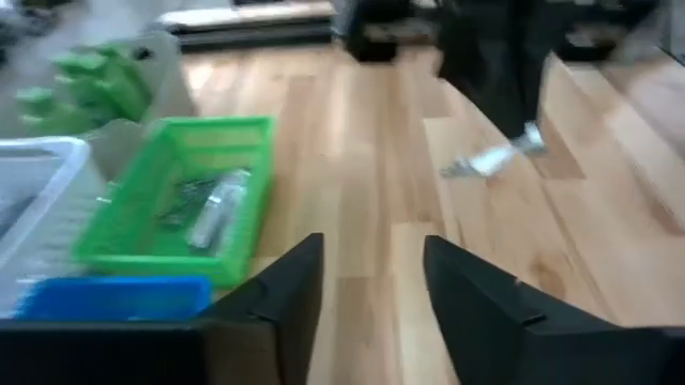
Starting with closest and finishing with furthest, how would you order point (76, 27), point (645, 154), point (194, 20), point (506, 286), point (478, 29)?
point (506, 286) → point (478, 29) → point (645, 154) → point (194, 20) → point (76, 27)

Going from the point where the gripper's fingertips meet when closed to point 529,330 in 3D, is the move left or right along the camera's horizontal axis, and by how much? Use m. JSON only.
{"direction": "right", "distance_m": 0.020}

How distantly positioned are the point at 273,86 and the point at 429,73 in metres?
0.21

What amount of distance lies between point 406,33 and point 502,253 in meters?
0.17

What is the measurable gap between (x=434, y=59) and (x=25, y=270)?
1.564 ft

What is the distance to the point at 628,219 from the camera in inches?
10.80

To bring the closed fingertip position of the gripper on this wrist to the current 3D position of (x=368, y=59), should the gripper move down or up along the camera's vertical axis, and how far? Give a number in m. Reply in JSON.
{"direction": "up", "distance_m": 0.116}

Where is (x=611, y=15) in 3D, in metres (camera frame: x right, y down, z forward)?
(0.172, -0.116, 0.221)

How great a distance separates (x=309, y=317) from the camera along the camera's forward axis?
0.08 meters

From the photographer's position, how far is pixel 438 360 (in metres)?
0.22

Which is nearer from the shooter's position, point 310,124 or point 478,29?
point 478,29

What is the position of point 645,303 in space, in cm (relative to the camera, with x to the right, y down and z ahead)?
(20.1, 7.2, 22.9)

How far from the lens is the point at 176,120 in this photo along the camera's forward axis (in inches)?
12.64

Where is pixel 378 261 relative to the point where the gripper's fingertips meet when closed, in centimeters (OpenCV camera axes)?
(1.6, 3.2, 16.0)

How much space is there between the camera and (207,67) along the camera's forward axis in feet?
1.70

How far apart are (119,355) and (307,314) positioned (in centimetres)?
4.9

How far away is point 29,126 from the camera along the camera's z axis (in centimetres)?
28.9

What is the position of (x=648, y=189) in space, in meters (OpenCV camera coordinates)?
(0.258, -0.005, 0.292)

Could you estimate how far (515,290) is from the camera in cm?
7.0

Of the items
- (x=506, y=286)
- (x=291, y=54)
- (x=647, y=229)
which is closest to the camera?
(x=506, y=286)

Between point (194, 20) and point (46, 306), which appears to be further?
point (194, 20)

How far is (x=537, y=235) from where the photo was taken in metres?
0.27

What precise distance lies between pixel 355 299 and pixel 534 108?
0.551ft

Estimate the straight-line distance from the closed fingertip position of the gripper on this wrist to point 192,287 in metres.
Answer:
0.14

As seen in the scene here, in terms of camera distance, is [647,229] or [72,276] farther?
[647,229]

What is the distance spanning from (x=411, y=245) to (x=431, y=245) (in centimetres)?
18.1

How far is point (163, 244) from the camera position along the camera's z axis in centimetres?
29.2
